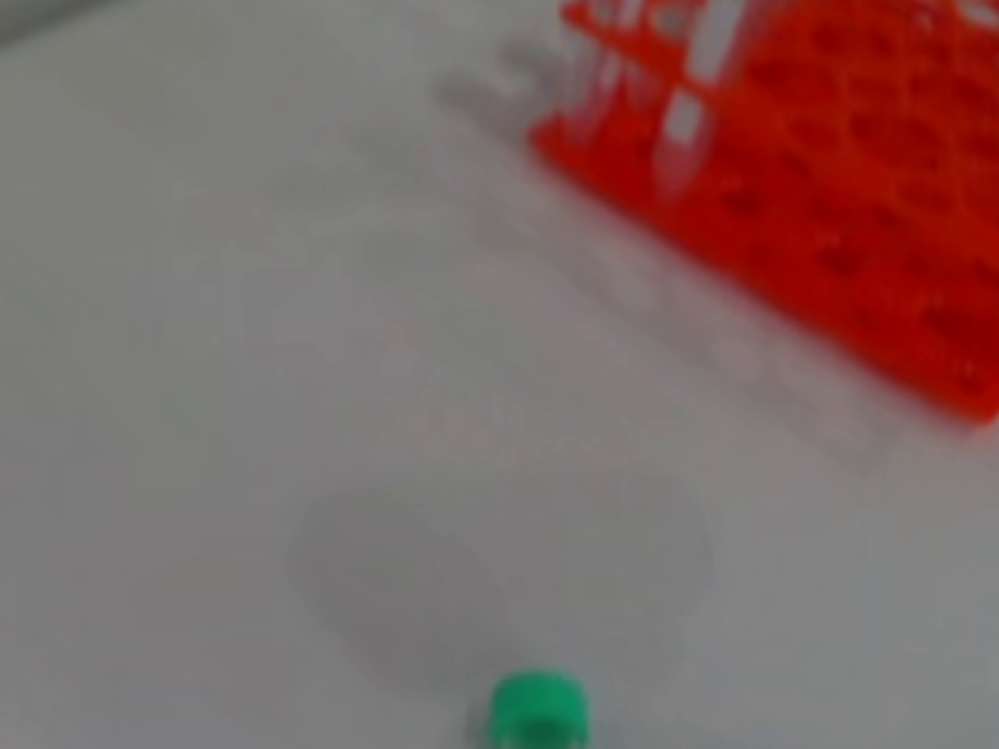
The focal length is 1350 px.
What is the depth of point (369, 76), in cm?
46.6
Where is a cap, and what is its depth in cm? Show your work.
Location: (536, 707)
Opposite edges: (489, 712), (587, 712)
Apparent span = 587 - 489 = 98 px
True span ≈ 2.2 cm
Depth = focal length · true span / apparent span = 1350 · 2.2 / 98 = 30.3 cm
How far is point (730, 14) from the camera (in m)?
0.41
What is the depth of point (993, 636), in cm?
34.6
